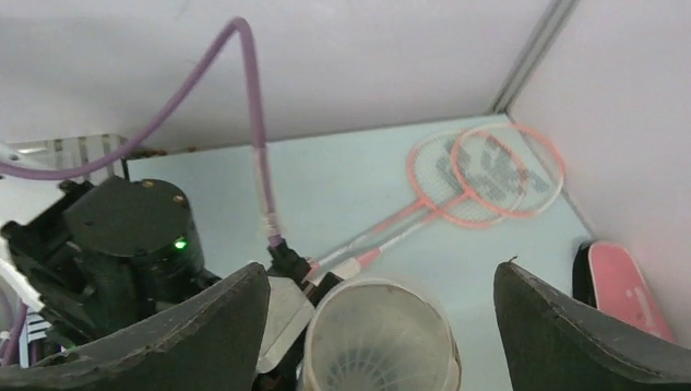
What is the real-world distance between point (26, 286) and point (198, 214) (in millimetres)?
271

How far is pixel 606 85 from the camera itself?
0.77 meters

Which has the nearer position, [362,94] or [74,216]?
[74,216]

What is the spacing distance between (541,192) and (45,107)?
2.561ft

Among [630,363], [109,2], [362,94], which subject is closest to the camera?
[630,363]

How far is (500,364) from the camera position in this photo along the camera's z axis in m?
0.62

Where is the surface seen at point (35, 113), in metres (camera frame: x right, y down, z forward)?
(-0.408, -0.108, 0.653)

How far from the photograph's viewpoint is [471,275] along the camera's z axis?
0.70 meters

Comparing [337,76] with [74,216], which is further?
[337,76]

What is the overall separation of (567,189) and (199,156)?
655mm

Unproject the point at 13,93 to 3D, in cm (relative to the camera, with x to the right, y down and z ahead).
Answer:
(-41.4, -12.7, 62.1)

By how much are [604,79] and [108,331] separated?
0.80 metres

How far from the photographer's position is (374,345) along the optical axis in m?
0.22

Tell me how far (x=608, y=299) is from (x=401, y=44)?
0.53 metres

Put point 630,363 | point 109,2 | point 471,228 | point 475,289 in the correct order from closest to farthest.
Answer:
point 630,363 < point 109,2 < point 475,289 < point 471,228

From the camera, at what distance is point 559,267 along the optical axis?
0.75 metres

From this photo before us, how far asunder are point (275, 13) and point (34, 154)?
15.09 inches

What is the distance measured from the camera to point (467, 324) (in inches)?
25.63

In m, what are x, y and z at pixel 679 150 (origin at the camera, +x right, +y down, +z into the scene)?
(0.500, -0.069, 0.666)

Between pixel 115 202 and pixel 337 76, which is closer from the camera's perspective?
pixel 115 202

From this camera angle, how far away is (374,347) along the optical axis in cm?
22.2

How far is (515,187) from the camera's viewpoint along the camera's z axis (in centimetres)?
82.4

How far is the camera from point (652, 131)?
2.301 feet
